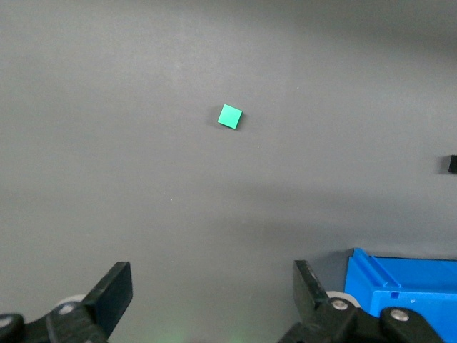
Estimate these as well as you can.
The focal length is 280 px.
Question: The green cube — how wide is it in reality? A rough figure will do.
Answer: 4 centimetres

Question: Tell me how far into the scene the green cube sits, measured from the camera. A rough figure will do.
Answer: 52 centimetres

